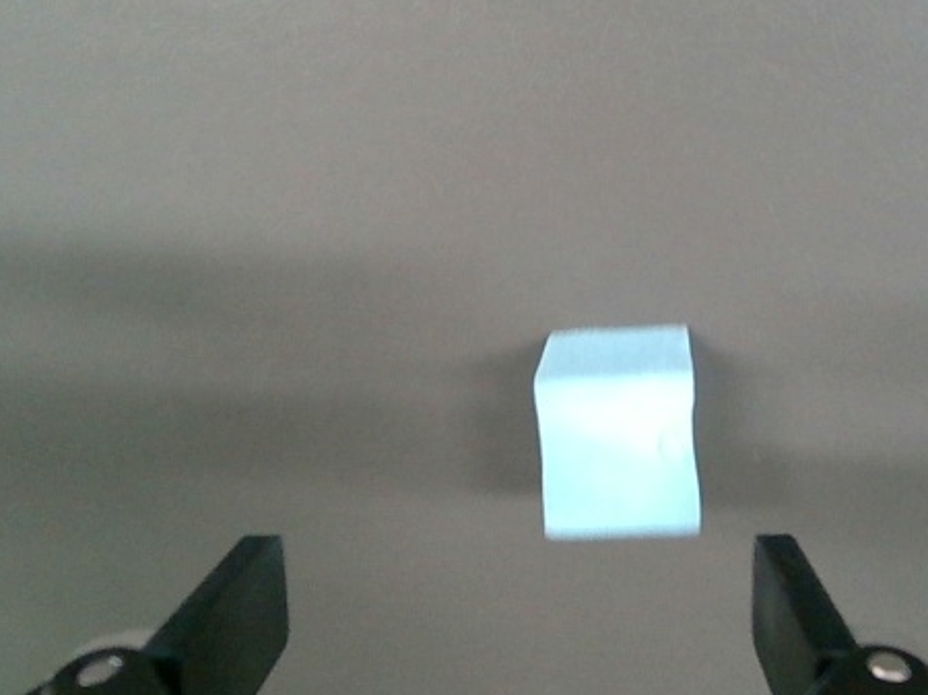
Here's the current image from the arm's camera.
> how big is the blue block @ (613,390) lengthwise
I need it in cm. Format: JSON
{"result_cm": 8.3}
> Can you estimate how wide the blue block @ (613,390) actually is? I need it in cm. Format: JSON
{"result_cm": 5.4}
